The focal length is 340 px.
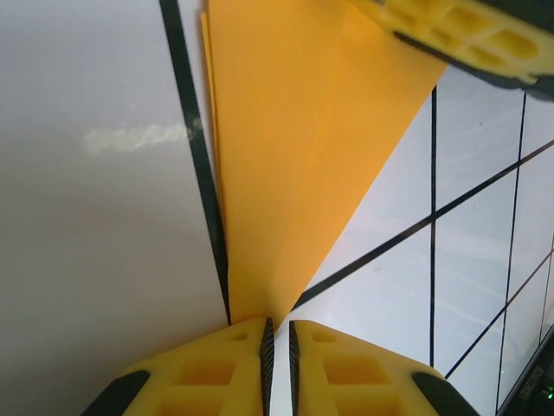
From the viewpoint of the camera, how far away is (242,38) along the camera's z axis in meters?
0.076

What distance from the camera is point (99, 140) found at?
0.062 m

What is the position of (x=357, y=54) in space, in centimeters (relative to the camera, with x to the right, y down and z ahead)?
(2.4, -4.5, 9.8)

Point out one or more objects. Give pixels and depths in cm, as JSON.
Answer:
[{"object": "paper", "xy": [286, 147], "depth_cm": 8.9}]

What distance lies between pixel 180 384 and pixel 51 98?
0.182 feet

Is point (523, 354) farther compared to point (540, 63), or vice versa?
point (523, 354)

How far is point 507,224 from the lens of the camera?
20.8 cm

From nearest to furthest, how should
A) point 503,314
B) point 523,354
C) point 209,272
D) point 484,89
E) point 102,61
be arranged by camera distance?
point 102,61 < point 209,272 < point 484,89 < point 503,314 < point 523,354

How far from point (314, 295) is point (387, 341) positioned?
0.053 meters

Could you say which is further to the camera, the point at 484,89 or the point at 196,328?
the point at 484,89

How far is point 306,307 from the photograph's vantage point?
105 millimetres

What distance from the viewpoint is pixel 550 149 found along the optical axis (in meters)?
0.237

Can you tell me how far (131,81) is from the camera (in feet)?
0.209

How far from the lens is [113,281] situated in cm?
6.8

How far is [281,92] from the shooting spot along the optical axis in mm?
85

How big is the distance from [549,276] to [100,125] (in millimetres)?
372

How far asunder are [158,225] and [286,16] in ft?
0.187

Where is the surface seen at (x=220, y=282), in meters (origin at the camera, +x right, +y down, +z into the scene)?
(-0.014, 0.018, 0.084)
